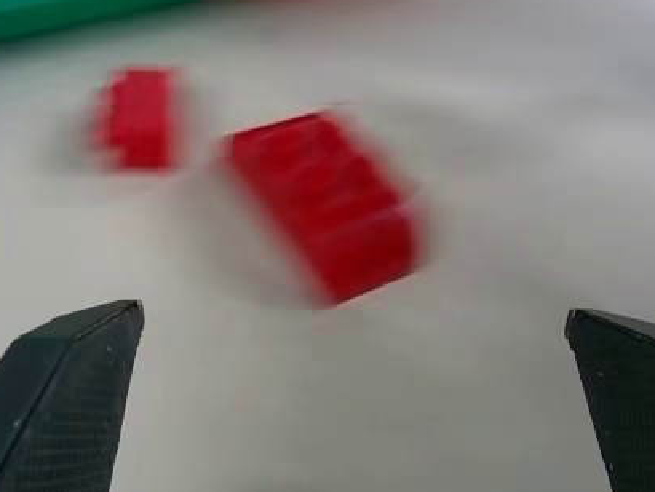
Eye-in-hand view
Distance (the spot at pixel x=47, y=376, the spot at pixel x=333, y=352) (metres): 0.09
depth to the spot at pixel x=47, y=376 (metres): 0.07
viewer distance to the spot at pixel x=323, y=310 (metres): 0.16
